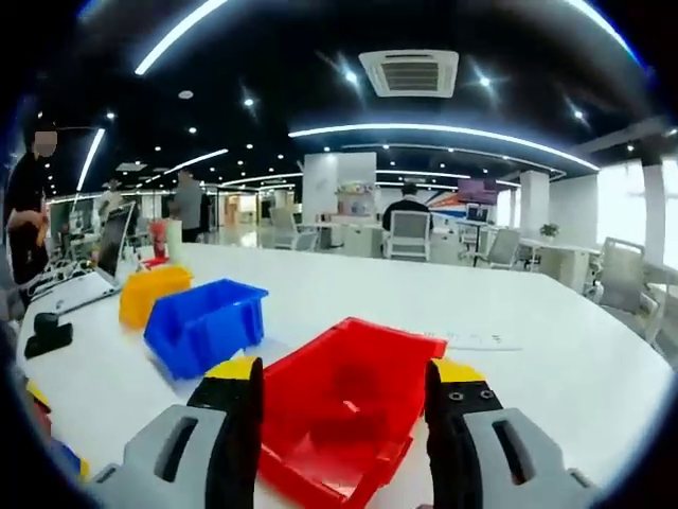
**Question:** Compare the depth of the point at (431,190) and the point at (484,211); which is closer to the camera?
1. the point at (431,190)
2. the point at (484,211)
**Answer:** 2

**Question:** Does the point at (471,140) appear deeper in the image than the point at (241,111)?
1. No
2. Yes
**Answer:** 2

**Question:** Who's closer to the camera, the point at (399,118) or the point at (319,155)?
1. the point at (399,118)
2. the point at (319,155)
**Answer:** 1

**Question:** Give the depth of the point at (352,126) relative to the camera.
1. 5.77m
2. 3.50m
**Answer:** 2

